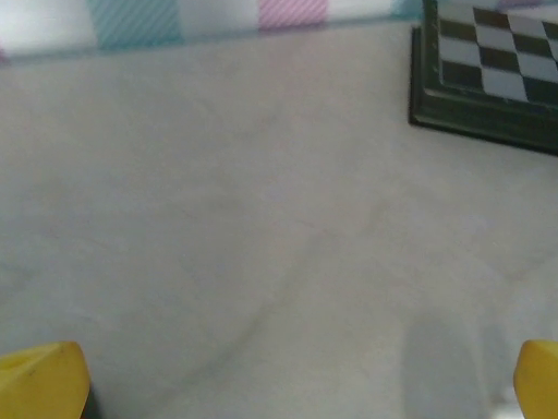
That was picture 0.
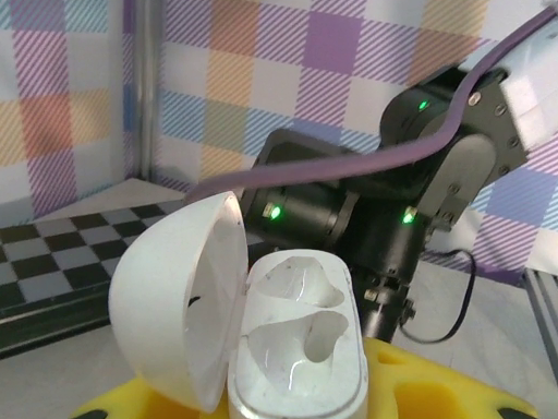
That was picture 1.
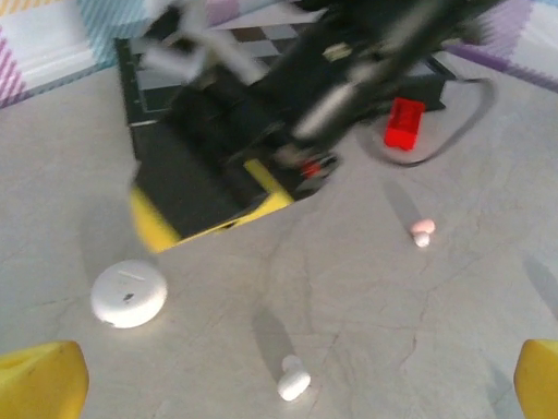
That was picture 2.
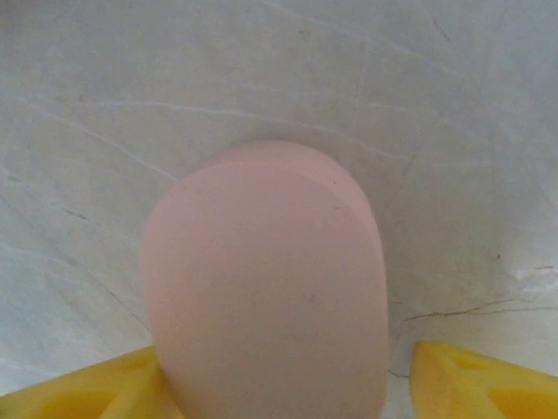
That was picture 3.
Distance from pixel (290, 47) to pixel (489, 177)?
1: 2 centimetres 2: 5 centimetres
2
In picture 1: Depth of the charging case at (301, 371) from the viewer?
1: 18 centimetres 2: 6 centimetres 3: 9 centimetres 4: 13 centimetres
2
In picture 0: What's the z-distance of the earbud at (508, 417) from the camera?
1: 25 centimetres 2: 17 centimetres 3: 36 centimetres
1
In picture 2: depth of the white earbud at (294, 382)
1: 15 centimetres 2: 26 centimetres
2
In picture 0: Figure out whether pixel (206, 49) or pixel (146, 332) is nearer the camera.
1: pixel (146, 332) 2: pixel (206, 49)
1
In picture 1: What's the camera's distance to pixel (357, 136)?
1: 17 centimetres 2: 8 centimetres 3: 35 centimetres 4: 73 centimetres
4
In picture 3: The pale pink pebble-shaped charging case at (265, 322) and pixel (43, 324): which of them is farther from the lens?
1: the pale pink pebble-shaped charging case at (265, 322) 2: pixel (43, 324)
2
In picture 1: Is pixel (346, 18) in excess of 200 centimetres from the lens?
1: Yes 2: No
2
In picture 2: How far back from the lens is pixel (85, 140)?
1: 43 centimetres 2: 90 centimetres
1
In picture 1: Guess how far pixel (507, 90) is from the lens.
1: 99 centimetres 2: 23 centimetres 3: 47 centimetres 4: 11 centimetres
2
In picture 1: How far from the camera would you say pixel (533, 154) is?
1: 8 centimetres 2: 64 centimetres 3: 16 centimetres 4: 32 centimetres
2
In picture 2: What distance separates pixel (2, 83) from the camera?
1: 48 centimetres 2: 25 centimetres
1
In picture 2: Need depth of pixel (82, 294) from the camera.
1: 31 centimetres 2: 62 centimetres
1
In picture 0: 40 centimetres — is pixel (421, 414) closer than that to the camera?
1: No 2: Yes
2
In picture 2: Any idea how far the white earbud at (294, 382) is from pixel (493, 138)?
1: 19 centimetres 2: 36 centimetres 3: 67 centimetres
2
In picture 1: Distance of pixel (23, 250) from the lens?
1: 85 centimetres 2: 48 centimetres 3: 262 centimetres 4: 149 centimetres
2
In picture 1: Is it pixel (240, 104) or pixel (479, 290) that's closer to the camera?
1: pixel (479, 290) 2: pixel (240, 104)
1
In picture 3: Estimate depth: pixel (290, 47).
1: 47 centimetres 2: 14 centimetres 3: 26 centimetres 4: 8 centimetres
4
